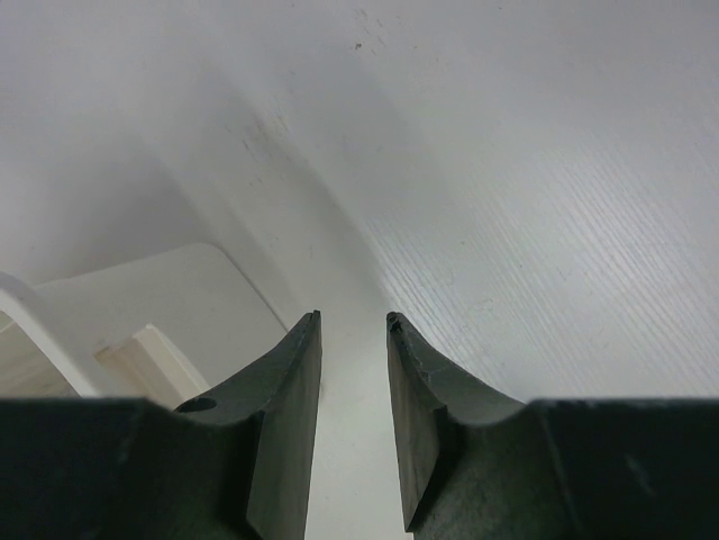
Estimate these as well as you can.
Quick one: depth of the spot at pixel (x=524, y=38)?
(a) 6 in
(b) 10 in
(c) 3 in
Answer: b
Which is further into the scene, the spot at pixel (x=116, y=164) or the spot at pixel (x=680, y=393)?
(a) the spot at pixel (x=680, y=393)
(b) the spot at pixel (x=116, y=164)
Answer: b
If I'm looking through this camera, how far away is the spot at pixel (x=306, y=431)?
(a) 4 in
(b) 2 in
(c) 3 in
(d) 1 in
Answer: a
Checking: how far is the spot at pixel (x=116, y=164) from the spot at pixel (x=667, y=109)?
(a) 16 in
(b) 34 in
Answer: a
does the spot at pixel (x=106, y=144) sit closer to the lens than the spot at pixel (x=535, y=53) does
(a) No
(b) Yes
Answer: a
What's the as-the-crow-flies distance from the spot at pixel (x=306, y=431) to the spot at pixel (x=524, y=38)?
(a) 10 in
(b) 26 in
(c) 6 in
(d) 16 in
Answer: a
